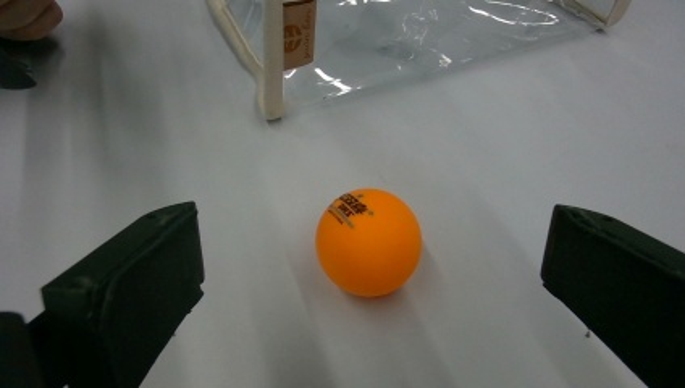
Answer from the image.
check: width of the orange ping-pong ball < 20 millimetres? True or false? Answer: False
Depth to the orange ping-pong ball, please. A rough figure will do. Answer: ~115 millimetres
